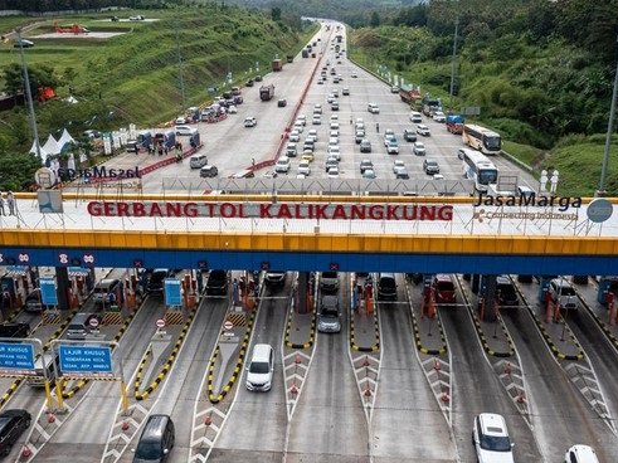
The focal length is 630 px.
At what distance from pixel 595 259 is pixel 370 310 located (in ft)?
49.0

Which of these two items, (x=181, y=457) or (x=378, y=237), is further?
(x=378, y=237)

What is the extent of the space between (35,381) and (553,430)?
92.6 feet

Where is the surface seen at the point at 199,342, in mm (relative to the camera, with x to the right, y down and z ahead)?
(-7099, 7215, 40715)

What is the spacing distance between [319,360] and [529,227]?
1606 centimetres

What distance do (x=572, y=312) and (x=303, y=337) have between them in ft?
63.1

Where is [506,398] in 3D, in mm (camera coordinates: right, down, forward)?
(10859, 9174, 34902)

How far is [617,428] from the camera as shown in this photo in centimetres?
3243

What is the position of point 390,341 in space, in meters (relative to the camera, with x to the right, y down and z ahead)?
(5.28, 7.13, 40.92)

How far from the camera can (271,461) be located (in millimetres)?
29861

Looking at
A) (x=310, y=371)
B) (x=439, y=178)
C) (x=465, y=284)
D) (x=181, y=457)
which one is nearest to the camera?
(x=181, y=457)

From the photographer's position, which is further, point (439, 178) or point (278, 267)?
point (439, 178)

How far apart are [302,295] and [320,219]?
18.0ft

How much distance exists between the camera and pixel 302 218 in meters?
42.7

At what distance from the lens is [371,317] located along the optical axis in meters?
44.0

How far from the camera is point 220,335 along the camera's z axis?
41490mm

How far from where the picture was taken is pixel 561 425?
32.5 m

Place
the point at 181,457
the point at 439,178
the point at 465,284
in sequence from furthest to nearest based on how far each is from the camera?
1. the point at 439,178
2. the point at 465,284
3. the point at 181,457

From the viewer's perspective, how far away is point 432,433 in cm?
3202

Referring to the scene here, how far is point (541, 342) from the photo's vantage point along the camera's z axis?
40.9 meters

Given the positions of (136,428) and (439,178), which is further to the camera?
(439,178)

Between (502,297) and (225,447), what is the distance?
78.3ft

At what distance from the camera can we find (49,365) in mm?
36157
